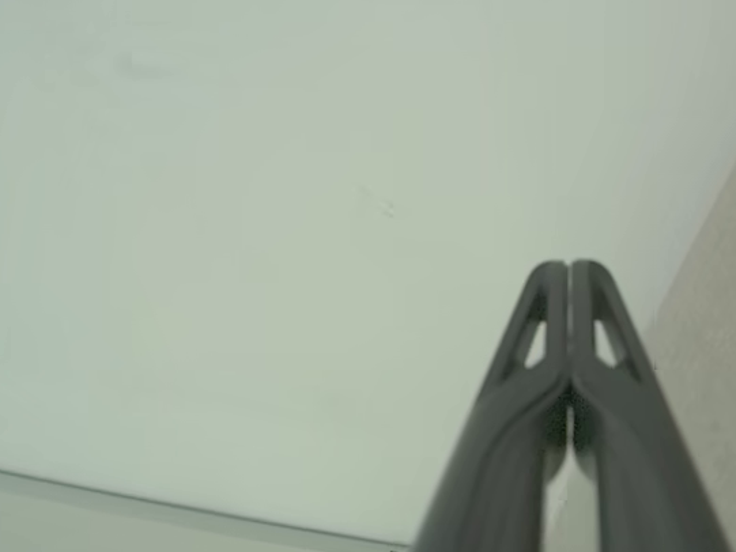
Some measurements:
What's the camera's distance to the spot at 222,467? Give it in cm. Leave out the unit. 103
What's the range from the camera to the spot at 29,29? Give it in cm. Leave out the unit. 67
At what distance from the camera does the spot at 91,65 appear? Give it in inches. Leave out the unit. 27
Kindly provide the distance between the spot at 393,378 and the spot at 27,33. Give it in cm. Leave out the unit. 51
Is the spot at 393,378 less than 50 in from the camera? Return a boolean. True
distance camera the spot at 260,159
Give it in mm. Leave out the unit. 703
